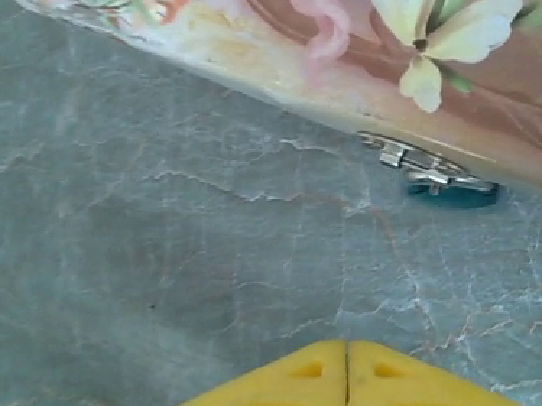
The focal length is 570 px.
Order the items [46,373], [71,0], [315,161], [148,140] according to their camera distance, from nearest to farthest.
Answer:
1. [71,0]
2. [315,161]
3. [148,140]
4. [46,373]

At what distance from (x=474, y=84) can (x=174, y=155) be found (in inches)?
6.60

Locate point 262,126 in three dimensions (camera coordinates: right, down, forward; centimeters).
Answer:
(-0.3, -2.9, 21.4)

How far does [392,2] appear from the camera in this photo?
0.10m

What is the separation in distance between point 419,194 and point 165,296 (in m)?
0.12

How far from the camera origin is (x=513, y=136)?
0.08m

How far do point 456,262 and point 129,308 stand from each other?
14.4cm

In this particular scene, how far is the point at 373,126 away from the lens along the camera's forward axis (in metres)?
0.10

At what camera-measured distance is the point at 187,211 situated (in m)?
0.23

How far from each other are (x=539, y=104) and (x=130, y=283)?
0.20 metres

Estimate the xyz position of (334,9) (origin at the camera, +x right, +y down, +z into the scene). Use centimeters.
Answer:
(1.2, -3.6, 10.1)

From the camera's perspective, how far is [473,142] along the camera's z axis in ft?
0.29

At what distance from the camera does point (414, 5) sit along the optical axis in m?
0.09

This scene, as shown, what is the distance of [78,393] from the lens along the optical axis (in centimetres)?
27.0

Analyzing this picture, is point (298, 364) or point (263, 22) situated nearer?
point (298, 364)

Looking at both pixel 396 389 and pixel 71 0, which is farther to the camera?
pixel 71 0

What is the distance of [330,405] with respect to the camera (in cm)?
7.2

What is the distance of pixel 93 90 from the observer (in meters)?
0.27

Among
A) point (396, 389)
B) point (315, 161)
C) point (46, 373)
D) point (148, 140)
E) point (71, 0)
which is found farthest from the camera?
point (46, 373)

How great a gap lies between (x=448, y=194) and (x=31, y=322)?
212mm

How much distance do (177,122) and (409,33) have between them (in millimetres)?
157

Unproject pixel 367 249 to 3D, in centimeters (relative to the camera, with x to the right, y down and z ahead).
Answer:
(3.3, 1.5, 19.0)

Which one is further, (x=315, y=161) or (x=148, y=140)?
(x=148, y=140)
